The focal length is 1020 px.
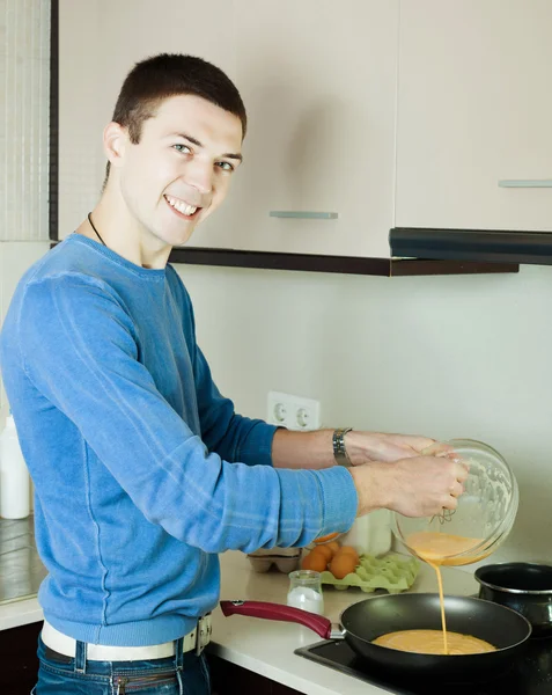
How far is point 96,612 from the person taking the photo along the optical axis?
1410mm

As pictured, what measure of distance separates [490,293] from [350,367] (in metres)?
0.38

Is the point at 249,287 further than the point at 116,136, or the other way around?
the point at 249,287

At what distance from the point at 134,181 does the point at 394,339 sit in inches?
32.4

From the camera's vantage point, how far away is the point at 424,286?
6.69ft

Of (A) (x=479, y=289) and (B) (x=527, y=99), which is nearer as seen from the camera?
(B) (x=527, y=99)

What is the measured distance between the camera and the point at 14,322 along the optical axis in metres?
1.33

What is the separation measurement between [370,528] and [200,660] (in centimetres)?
59

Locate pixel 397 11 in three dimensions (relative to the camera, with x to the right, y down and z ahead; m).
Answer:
(0.19, -0.53, 1.60)

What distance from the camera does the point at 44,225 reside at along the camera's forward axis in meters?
2.41

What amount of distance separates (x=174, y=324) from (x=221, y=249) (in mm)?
490

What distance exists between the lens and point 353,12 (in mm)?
1670

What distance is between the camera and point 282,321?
2326mm

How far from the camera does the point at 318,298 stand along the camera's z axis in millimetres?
2238

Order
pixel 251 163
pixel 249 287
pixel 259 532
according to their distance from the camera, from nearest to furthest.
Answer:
pixel 259 532 → pixel 251 163 → pixel 249 287

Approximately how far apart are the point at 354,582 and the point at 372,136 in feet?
2.63

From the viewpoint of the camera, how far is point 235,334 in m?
2.44

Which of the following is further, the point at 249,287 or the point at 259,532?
the point at 249,287

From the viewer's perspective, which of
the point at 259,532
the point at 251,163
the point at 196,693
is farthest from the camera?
the point at 251,163

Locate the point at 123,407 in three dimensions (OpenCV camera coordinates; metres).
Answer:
(-0.19, 0.07, 1.25)

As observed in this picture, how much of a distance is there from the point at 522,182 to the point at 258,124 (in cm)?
59

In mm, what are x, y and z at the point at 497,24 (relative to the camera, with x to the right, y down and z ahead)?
(320, -466, 1478)

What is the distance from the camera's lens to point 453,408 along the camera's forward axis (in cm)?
201
